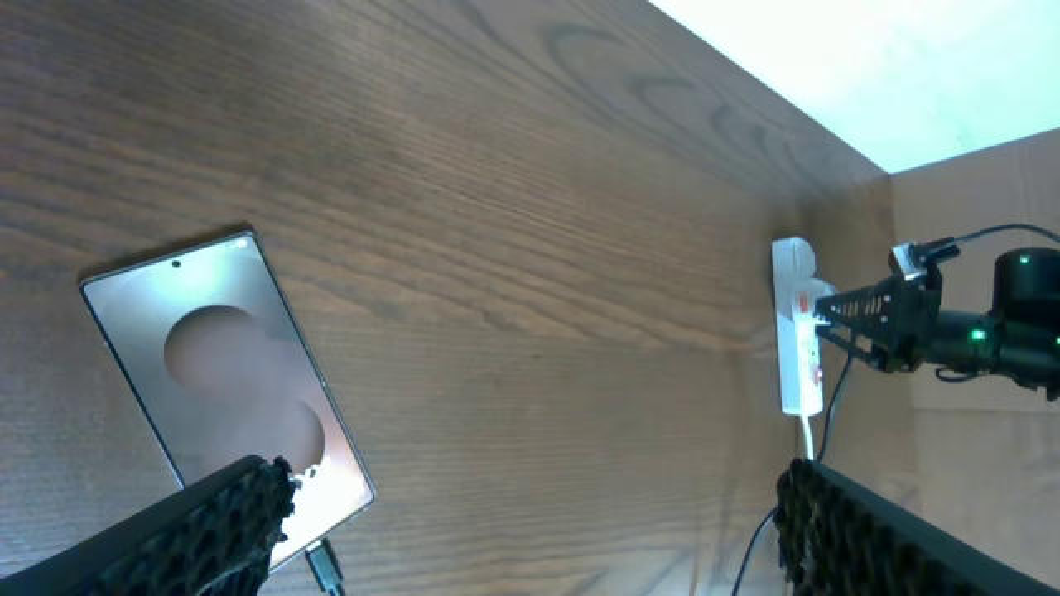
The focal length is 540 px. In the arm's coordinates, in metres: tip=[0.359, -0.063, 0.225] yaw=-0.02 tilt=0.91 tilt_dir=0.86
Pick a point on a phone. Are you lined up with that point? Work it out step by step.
Phone: pixel (189, 308)
Going straight down, the gripper lands at: (243, 433)
Error right in the image ≈ -0.030 m
Error up in the image ≈ 0.058 m
Image right, in the arm's axes = (cos(yaw), sin(yaw)) = (cos(-0.02), sin(-0.02)) = (1.000, -0.020)
Image up, in the arm's axes = (-sin(yaw), cos(yaw)) = (0.020, 1.000)
Move = error right * image right + error up * image up = -0.030 * (1.000, -0.020) + 0.058 * (0.020, 1.000) = (-0.029, 0.059) m
Goal = tip + move = (0.359, -0.063) + (-0.029, 0.059) = (0.330, -0.004) m
Distance to move = sqrt((-0.029)^2 + 0.059^2) = 0.066 m
Lined up (within 0.02 m)? 0.066 >= 0.02, so no
